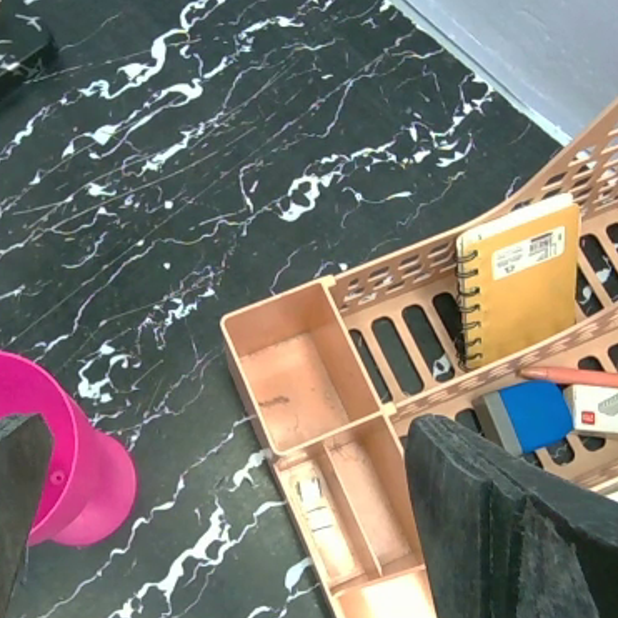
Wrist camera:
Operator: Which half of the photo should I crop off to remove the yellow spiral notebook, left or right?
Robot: right
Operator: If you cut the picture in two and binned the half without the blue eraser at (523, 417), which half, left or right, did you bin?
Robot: left
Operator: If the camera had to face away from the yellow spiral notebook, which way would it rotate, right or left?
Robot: left
